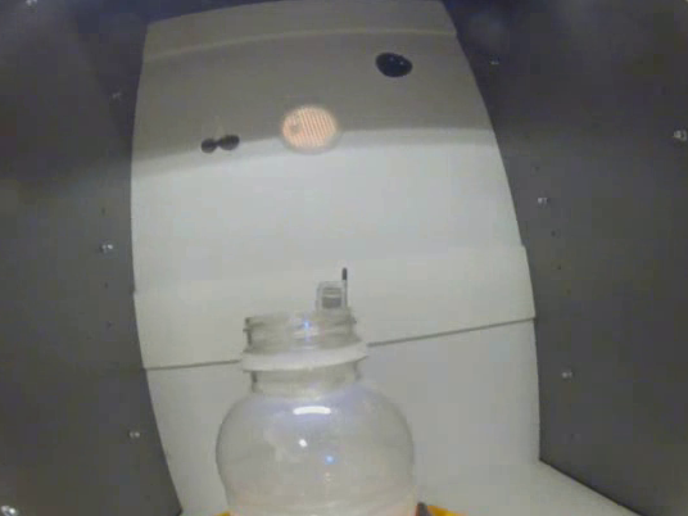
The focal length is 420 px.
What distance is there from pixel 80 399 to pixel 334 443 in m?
0.21

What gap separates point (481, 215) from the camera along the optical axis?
382 millimetres

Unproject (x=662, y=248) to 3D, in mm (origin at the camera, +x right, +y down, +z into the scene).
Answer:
(196, -13, 197)

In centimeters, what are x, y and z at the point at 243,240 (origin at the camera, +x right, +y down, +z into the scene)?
(-8.8, -1.8, 35.4)

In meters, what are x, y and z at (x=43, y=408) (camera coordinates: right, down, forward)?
(-0.167, 0.090, 0.168)

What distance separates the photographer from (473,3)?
0.35 meters

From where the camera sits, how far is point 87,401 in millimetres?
218

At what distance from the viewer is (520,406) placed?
36.1 centimetres

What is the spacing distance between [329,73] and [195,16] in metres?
0.20

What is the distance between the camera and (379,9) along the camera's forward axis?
412mm

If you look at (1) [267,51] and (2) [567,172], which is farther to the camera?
(1) [267,51]

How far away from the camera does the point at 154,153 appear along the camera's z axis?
0.36 meters

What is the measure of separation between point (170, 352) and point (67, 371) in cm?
12.7

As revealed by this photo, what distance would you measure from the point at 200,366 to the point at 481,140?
37.0cm

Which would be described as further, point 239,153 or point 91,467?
point 239,153

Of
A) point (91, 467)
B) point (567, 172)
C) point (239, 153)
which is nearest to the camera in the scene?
point (91, 467)

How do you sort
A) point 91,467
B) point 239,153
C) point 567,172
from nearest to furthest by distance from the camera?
point 91,467 → point 567,172 → point 239,153

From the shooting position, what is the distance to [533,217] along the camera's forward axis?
35.2 centimetres

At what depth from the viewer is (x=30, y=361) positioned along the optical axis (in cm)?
16.9

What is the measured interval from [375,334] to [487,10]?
388 mm

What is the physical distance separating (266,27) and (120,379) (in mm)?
431

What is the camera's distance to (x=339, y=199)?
14.54 inches
